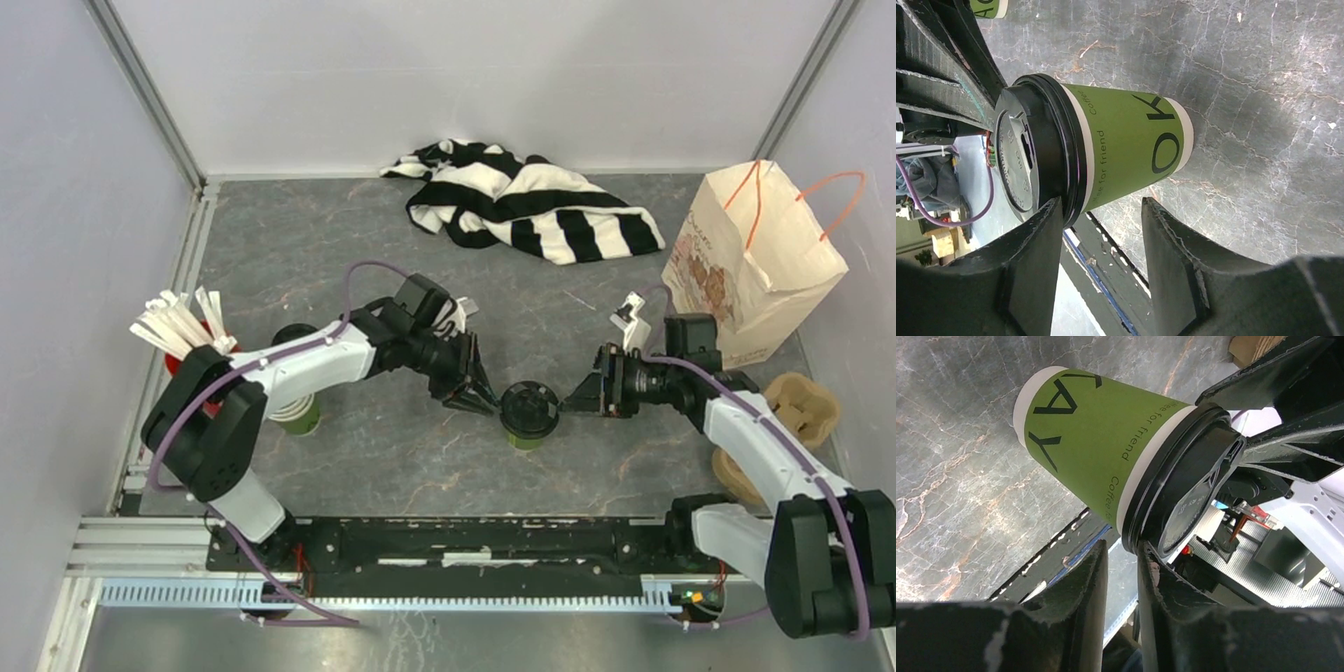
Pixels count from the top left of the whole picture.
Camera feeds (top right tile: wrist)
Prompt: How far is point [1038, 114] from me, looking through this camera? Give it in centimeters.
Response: Roughly 13.9 cm.

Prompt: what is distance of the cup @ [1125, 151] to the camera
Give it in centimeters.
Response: Roughly 16.4 cm.

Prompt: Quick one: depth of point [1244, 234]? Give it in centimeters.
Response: Roughly 20.0 cm.

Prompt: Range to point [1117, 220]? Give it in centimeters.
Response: Roughly 30.5 cm.

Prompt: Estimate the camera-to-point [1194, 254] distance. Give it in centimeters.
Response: Roughly 7.9 cm.

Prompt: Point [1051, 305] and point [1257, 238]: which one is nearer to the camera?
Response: Point [1051, 305].

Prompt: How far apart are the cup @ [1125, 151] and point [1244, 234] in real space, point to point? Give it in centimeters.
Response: Roughly 10.0 cm.

